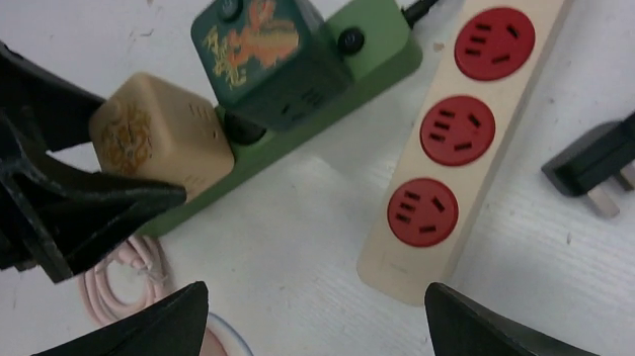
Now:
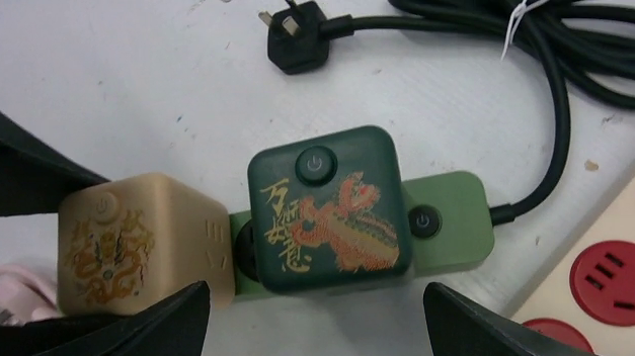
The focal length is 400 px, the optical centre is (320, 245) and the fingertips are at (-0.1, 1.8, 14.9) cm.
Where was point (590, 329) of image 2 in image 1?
[445, 174]
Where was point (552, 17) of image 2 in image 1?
out of view
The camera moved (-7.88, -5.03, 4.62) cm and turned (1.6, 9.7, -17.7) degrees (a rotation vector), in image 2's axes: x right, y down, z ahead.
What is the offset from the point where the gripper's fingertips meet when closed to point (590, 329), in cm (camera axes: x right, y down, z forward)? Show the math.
In image 1: (445, 174)
Lens distortion: small
With the camera's turn undone = (445, 174) rotated by (-1.6, -9.7, 17.7) degrees = (388, 217)
Parallax in x = 388 - 590 = -202 px
Pixels from centre = 388 - 320 = 68 px
Depth = (focal length · move right - pixels from centre · move ahead) / parallax = (400 · (-7.88) - 68 · 4.62) / (-202) = (-3152 - 314.16) / (-202) = -3466.16 / (-202) = 17.2 cm
Right of the camera ≈ 11.9 cm
Down from the camera ≈ 3.7 cm
From the fingertips = (right, down, depth) - fingertips = (11.9, 3.7, 17.2) - (-0.1, 1.8, 14.9) = (12.0, 1.9, 2.3) cm
Would the fingertips close on that exact spot? no
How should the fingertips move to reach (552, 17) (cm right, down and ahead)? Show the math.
In image 1: out of view, so can't triangulate
Depth ≈ 20.9 cm
Right of the camera ≈ 12.3 cm
Down from the camera ≈ -12.1 cm
From the fingertips = (right, down, depth) - fingertips = (12.3, -12.1, 20.9) - (-0.1, 1.8, 14.9) = (12.4, -13.9, 6.0) cm
Would the fingertips close on that exact spot? no
